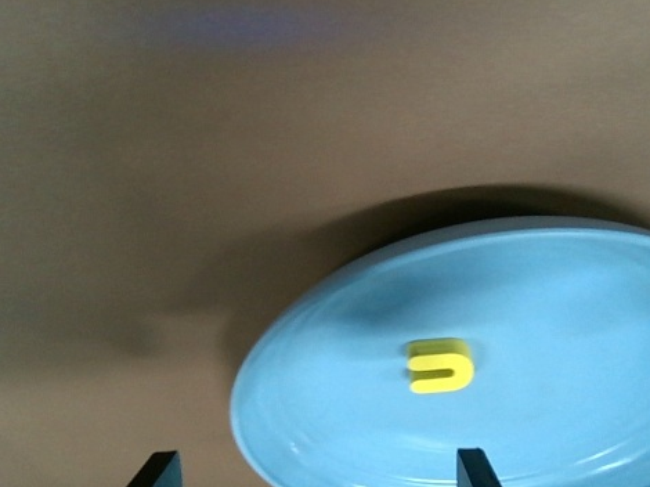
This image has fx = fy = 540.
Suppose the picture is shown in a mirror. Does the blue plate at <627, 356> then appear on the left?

yes

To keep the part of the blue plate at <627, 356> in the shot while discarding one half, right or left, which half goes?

left

